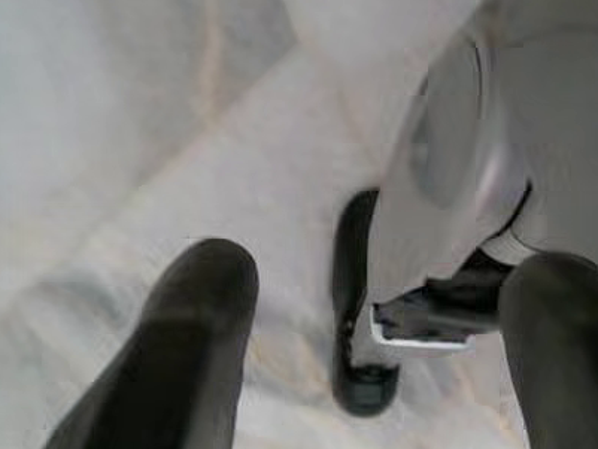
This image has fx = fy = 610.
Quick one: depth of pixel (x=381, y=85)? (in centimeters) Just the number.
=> 55.4
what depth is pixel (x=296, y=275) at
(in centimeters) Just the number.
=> 55.1
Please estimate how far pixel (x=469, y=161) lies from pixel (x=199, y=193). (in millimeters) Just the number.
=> 395
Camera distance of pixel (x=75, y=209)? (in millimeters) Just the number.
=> 569
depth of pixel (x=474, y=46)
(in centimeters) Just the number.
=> 19.6
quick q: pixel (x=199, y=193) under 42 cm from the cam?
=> No
